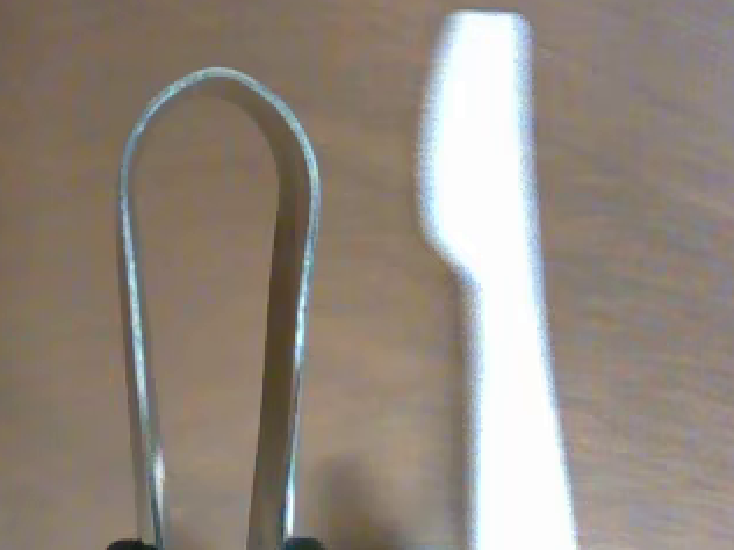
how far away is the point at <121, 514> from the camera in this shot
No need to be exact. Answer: 7 inches
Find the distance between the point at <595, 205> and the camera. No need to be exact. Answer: 10 inches
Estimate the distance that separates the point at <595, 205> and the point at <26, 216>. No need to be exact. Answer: 7 inches
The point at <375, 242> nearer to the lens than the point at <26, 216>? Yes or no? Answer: no
